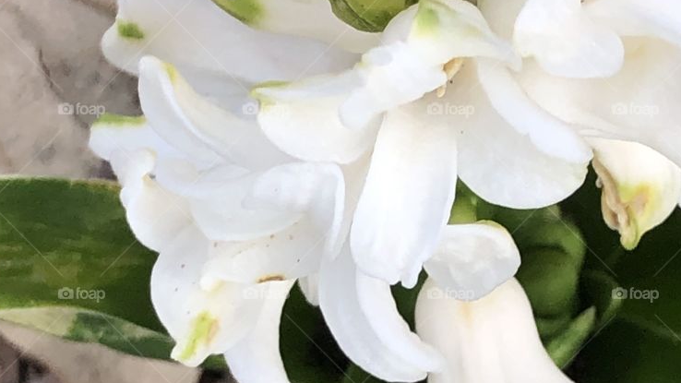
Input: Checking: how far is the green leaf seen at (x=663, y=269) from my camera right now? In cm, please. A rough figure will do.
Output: roughly 18 cm
